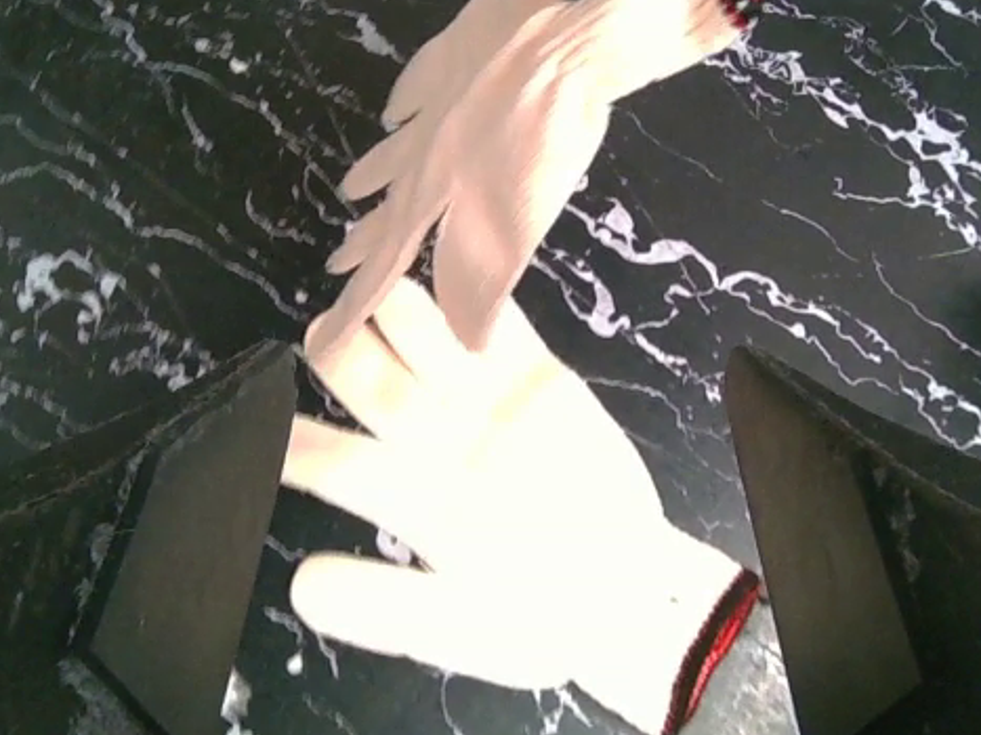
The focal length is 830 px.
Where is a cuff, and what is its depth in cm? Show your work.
Pixel: (685, 620)
Opposite edges: (622, 717), (718, 551)
Span in pixels = √((718 - 622)² + (717 - 551)²) = 192 px
Physical span ≈ 7.3 cm
Depth = focal length · physical span / span in pixels = 830 · 7.3 / 192 = 31.6 cm
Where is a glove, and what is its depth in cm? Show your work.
Pixel: (559, 578)
Opposite edges: (472, 677), (566, 368)
Span in pixels = √((566 - 472)² + (677 - 368)²) = 323 px
Physical span ≈ 12.5 cm
Depth = focal length · physical span / span in pixels = 830 · 12.5 / 323 = 32.1 cm
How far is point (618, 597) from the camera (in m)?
0.320
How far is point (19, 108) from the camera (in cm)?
38.6
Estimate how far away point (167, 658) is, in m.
0.096
